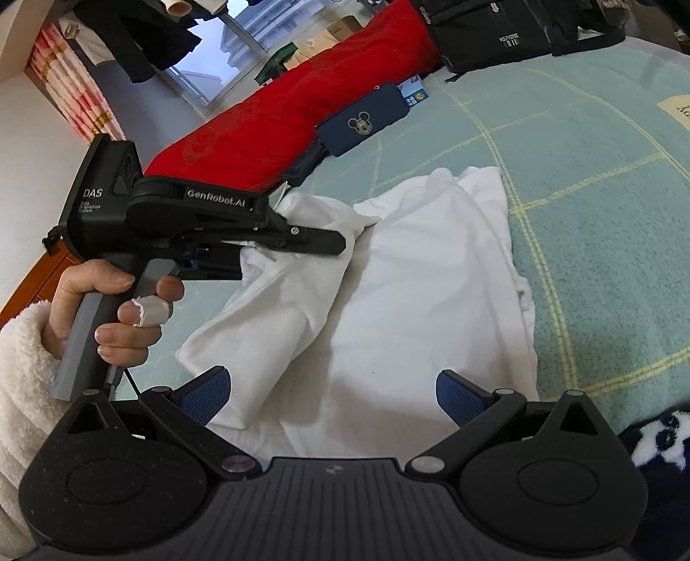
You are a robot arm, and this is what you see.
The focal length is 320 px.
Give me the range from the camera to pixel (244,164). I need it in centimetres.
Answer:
about 83.4 cm
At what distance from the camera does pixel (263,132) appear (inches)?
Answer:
about 31.7 in
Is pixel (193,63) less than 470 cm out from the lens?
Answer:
yes
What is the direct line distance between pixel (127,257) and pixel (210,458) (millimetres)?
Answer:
about 178 mm
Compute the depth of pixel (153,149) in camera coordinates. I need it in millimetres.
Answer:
about 1865 mm
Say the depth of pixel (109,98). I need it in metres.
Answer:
about 1.579 m
